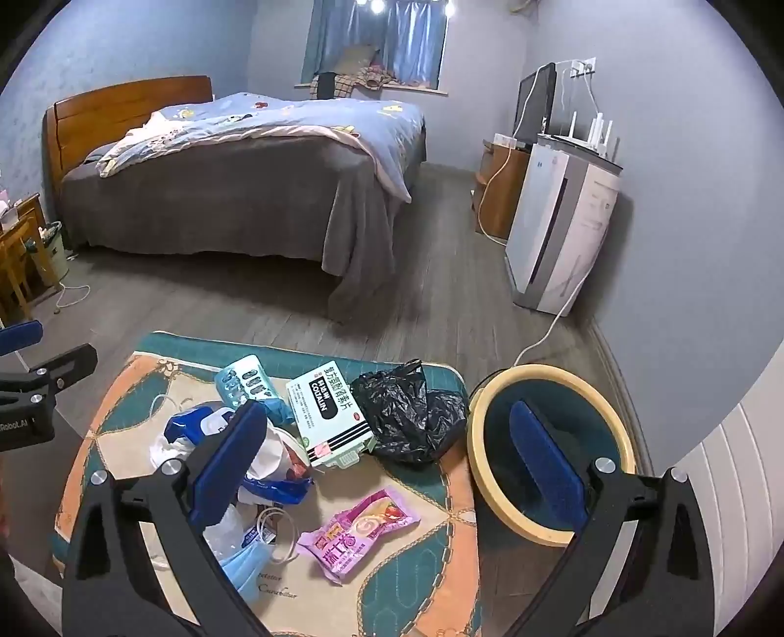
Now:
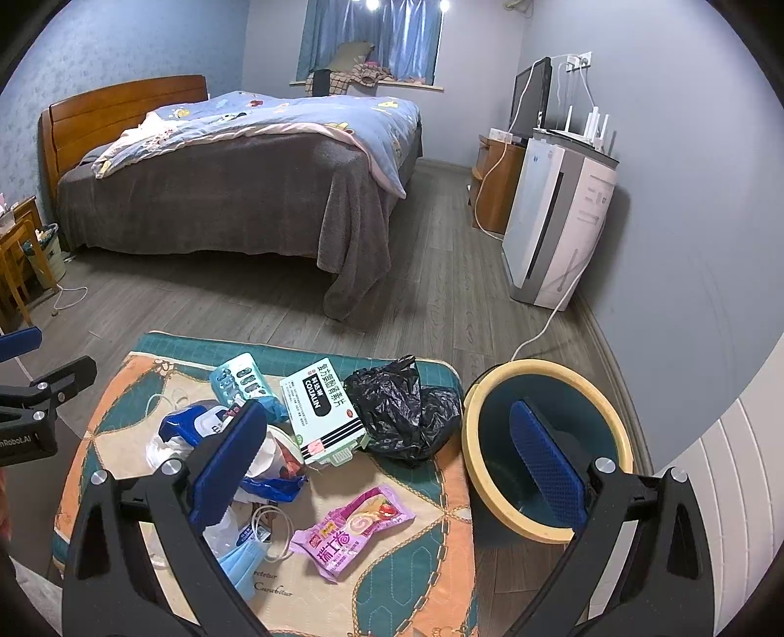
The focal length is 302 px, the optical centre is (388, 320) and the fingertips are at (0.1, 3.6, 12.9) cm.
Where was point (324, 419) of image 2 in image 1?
[330, 422]
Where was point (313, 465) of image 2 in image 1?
[319, 467]
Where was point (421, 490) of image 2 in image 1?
[426, 493]
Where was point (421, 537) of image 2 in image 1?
[426, 540]
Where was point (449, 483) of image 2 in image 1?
[454, 486]
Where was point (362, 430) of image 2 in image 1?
[369, 433]
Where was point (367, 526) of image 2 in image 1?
[373, 528]
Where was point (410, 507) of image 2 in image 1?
[416, 510]
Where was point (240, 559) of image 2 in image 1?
[245, 561]
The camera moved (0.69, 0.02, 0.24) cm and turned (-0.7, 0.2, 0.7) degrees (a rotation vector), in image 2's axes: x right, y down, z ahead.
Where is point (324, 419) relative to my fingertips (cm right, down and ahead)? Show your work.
Match in image 1: (330, 422)
Lens distortion: small
Corrected for the turn = (330, 422) rotated by (0.7, -0.2, -0.7) degrees = (330, 419)
Disparity in x = 330 − 324 = 6 px, too small to triangulate
Depth ≈ 29.8 cm
Right of the camera ≈ -6.7 cm
Down from the camera ≈ 10.3 cm
From the fingertips = (right, down, depth) − fingertips = (-6.7, 10.3, 29.8) − (0.1, 3.6, 12.9) = (-6.8, 6.7, 16.9) cm
Would closing now pinch that exact spot? no
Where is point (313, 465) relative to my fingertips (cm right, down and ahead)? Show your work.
Match in image 1: (319, 467)
Lens distortion: too large to triangulate
Depth ≈ 26.5 cm
Right of the camera ≈ -7.3 cm
Down from the camera ≈ 14.2 cm
From the fingertips = (right, down, depth) − fingertips = (-7.3, 14.2, 26.5) − (0.1, 3.6, 12.9) = (-7.4, 10.6, 13.6) cm
Would closing now pinch that exact spot? no
